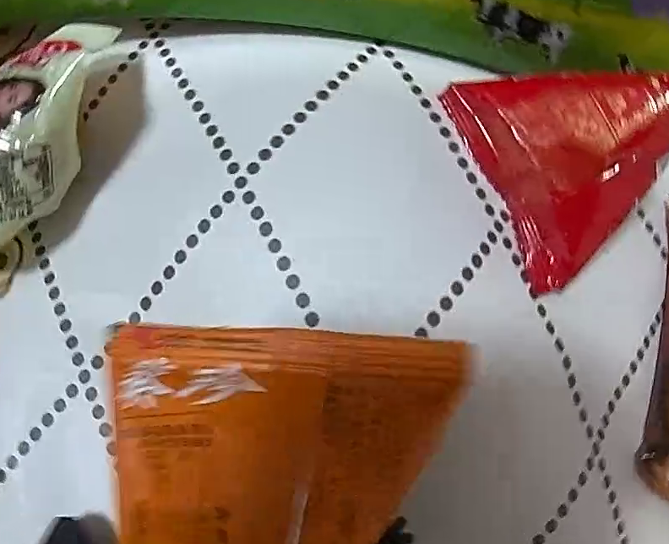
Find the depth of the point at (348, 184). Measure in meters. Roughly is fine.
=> ~0.12 meters
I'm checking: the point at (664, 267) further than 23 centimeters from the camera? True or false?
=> false
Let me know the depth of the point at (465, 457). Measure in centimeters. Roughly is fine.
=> ~10 centimeters
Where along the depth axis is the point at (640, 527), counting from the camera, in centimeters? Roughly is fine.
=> ~10 centimeters
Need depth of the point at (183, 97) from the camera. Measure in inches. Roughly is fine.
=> ~5 inches
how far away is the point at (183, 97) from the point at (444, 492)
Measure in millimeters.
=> ~108 millimeters
